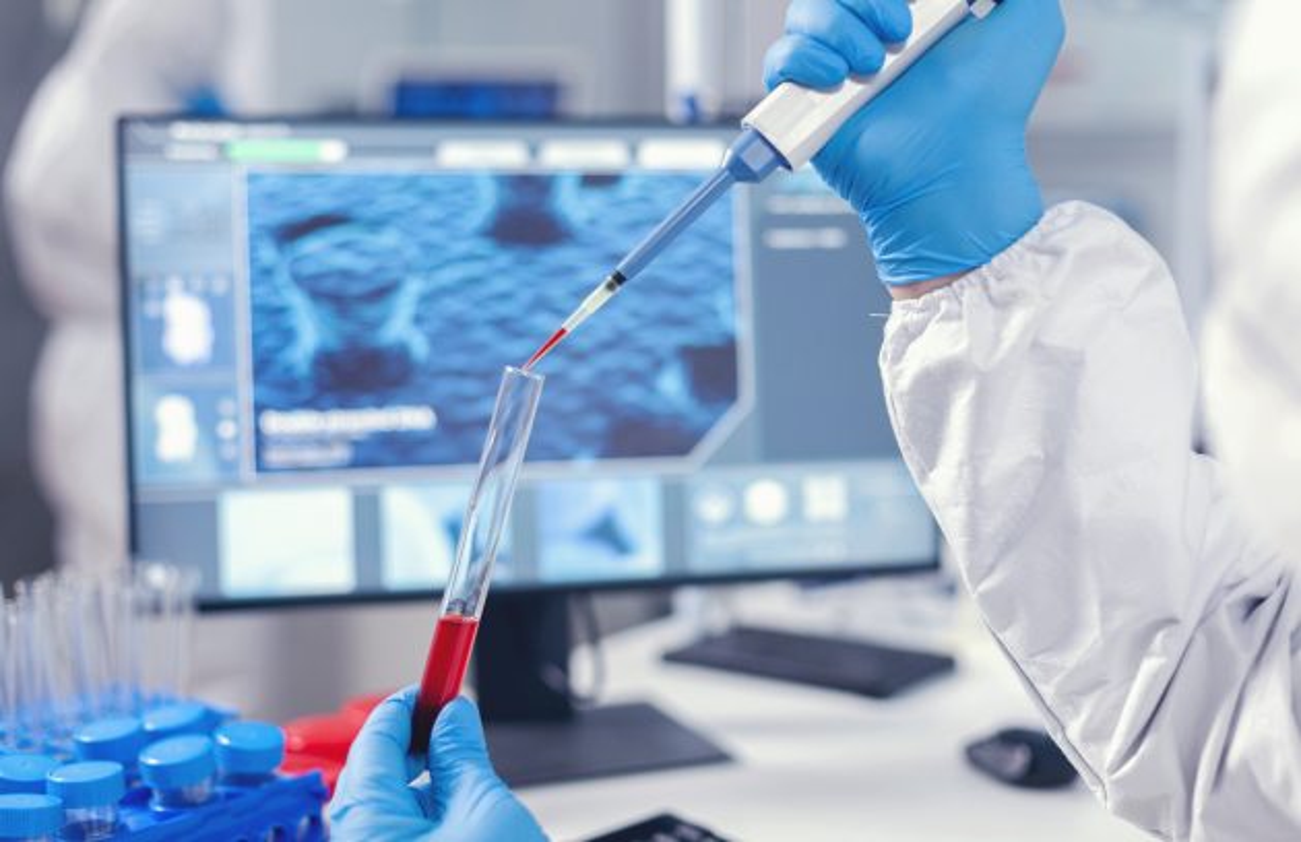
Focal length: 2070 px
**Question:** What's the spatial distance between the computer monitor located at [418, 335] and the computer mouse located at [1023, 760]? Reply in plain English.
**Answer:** My estimate is 46 centimetres.

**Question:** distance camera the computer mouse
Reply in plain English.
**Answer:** Roughly 127 centimetres.

